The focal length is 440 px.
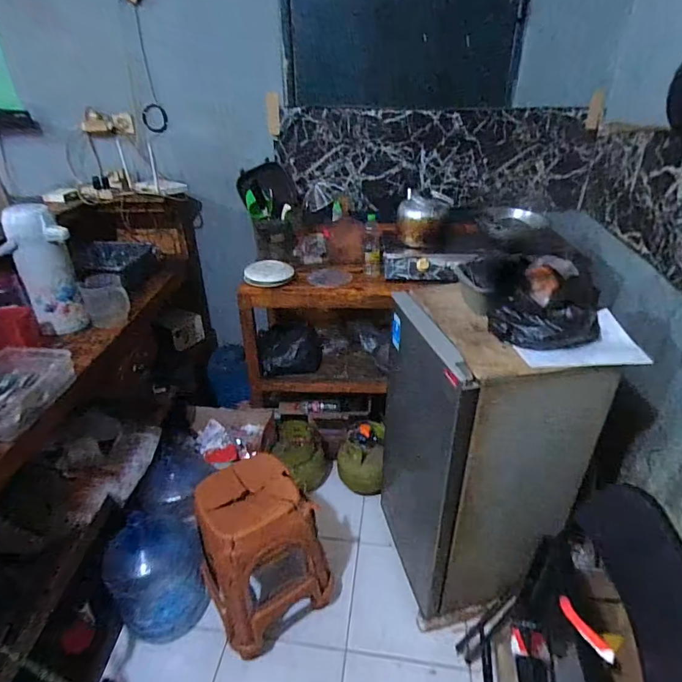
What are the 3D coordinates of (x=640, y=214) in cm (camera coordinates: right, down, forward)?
(106.7, -44.9, 154.7)

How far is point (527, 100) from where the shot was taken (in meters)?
1.833

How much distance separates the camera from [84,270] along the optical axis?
1445 millimetres

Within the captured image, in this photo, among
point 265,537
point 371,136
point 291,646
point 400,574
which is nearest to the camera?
point 265,537

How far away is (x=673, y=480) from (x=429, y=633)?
2.951 ft

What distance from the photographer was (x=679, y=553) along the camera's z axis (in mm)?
693

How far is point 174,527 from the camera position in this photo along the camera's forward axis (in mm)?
1454

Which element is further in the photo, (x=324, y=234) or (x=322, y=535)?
(x=324, y=234)

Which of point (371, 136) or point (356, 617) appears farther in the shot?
point (371, 136)

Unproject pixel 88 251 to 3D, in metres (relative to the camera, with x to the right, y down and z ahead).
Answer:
(-0.879, -0.311, 1.527)

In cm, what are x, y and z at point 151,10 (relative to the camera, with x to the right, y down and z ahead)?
(-65.4, -114.4, 152.3)

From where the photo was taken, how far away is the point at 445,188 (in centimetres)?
198.2

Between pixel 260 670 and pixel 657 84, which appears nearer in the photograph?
pixel 260 670

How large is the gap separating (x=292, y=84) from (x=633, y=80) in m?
1.294

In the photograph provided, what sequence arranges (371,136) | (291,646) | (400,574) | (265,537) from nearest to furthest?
(265,537), (291,646), (400,574), (371,136)

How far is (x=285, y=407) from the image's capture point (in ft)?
6.696

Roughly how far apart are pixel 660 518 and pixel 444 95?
1.672 meters

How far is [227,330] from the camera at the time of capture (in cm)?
223.8

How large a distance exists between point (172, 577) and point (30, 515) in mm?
475

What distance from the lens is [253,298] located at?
167.0cm

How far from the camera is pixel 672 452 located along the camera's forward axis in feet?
4.226

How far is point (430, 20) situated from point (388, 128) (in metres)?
0.389

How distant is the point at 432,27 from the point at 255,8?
69.5 centimetres
